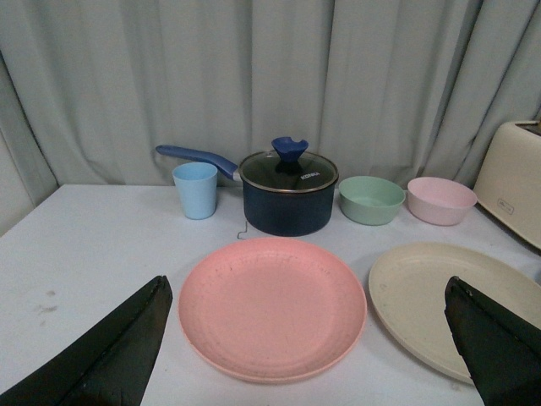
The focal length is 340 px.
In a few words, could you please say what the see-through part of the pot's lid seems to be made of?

Clear or tinted glass

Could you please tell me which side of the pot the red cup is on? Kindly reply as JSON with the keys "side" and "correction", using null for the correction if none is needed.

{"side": "left", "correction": "The cup to the left of the pot is light blue, not red."}

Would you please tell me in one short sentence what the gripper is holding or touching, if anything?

The gripper doesn't appear to be holding or touching anything.

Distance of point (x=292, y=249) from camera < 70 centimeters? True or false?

True

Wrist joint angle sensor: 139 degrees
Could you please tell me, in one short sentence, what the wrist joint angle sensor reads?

The wrist joint angle sensor reads 139 degrees.

